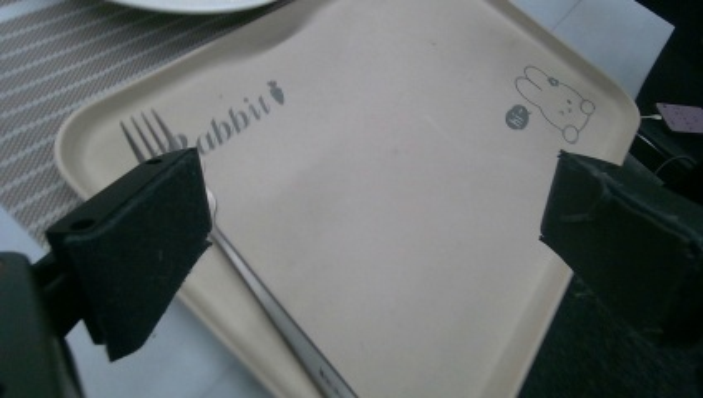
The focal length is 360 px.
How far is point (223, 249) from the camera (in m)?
0.186
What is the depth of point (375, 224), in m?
0.215
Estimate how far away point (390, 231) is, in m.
0.216
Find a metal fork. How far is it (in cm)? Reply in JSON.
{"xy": [153, 136], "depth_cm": 20.3}
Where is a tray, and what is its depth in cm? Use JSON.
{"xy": [378, 116], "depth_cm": 25.3}
